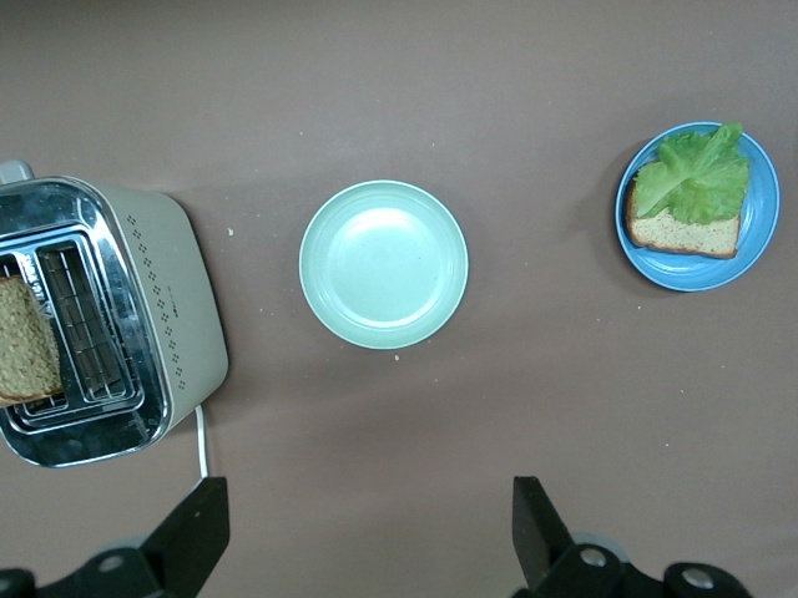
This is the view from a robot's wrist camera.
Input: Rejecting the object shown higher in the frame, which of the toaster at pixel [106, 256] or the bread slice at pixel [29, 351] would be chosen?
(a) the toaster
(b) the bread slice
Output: b
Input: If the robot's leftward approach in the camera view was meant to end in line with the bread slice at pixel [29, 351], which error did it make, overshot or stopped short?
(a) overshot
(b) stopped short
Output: b
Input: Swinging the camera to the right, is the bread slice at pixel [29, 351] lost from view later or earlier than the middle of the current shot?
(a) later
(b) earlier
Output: b
